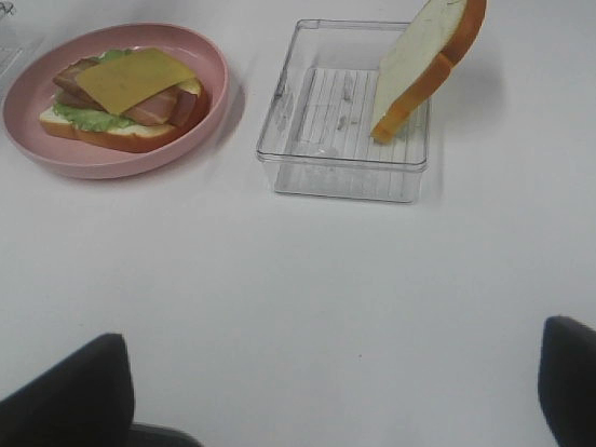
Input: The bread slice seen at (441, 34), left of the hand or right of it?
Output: right
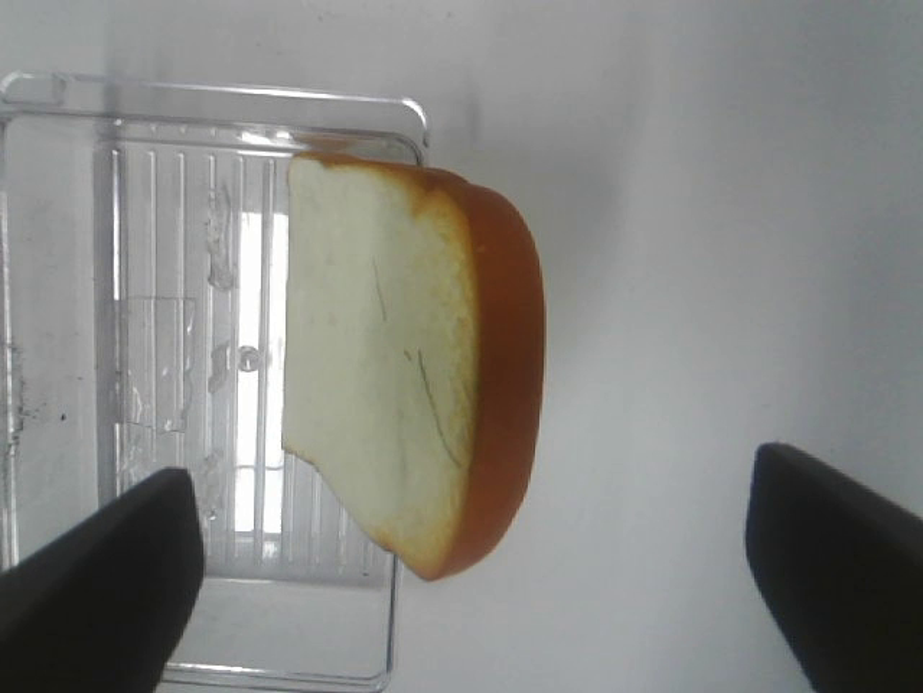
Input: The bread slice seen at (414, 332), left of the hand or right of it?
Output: left
